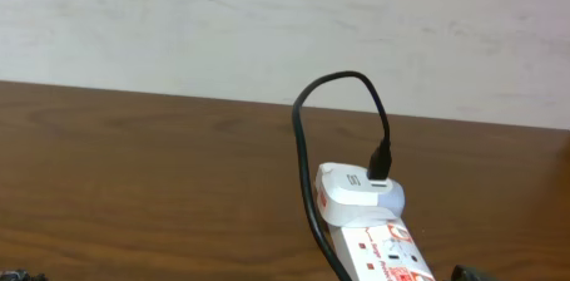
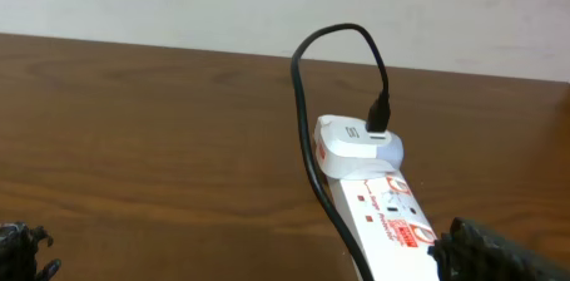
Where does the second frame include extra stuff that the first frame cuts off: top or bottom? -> Bottom.
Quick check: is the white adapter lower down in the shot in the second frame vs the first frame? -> No.
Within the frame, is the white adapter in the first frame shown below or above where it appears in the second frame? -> Below.
